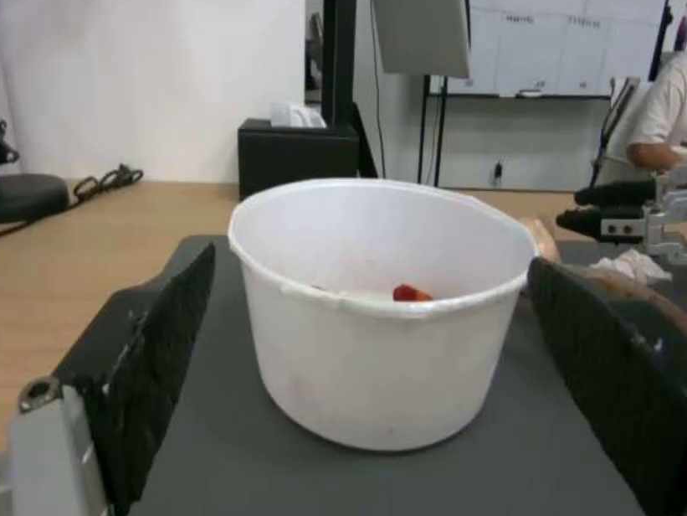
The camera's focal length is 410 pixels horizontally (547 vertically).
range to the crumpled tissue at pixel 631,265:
0.464 meters.
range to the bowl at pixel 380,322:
0.229 meters.
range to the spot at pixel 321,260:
0.414 meters.
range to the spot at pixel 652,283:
0.495 meters.
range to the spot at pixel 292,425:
0.293 meters.
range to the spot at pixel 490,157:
3.095 meters.
